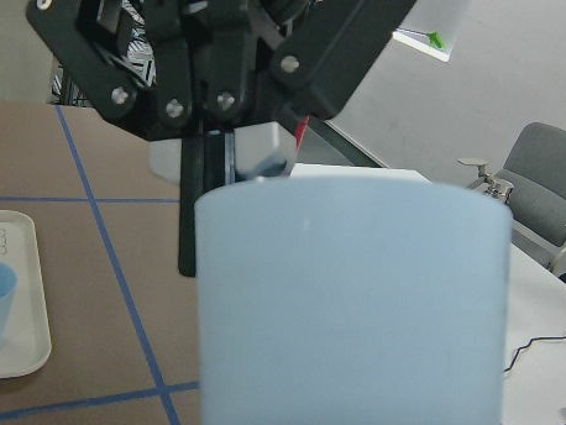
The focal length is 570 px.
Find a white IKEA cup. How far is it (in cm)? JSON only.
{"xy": [354, 292], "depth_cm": 11.0}
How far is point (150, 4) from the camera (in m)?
0.173
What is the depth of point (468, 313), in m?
0.116
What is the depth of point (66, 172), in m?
0.981
